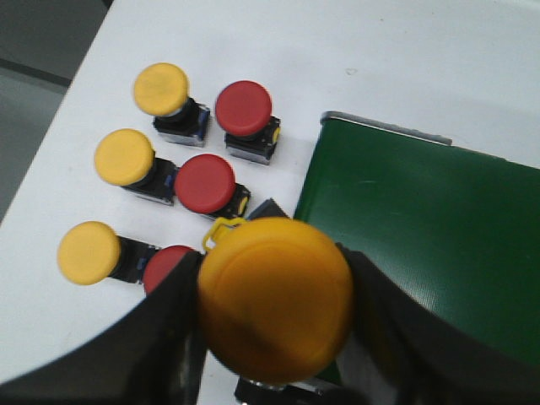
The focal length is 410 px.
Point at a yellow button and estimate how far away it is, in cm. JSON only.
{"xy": [274, 299], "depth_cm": 10.0}
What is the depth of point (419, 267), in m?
0.239
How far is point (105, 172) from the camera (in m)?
0.264
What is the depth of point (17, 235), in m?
0.339
